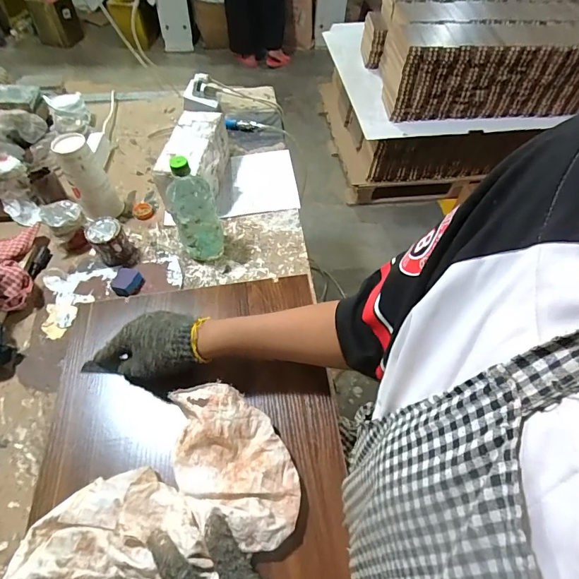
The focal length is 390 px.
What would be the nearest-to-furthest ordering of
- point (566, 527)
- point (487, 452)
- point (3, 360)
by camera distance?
point (566, 527), point (487, 452), point (3, 360)

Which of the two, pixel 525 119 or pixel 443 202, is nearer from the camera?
pixel 525 119

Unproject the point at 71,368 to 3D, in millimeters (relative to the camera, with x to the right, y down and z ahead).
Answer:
(-296, 107, 534)

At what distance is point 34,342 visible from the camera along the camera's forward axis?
68.9 centimetres

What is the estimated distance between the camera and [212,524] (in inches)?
14.79

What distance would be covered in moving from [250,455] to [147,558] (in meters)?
0.133

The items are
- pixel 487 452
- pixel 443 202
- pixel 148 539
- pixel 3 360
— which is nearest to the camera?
pixel 487 452

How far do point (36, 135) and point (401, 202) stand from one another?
165.9 cm

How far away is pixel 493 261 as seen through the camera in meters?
0.226

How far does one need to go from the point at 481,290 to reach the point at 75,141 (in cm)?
79.1

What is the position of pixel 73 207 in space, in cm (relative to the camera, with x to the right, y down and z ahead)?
(-43.2, -16.5, 78.7)

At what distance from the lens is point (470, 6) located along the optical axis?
6.028 ft

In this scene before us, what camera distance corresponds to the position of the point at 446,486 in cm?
21.8

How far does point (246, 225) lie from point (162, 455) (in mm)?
500

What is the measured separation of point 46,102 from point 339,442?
1153mm

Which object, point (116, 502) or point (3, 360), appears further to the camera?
point (3, 360)

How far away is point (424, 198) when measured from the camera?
214.9 centimetres

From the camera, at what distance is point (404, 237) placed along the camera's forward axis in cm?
186.5

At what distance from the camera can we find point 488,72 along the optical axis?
1.653 metres

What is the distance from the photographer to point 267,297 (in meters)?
0.576

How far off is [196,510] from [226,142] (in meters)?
0.792

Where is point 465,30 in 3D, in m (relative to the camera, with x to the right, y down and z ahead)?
(0.785, -1.153, 1.750)

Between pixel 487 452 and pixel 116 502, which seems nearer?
pixel 487 452
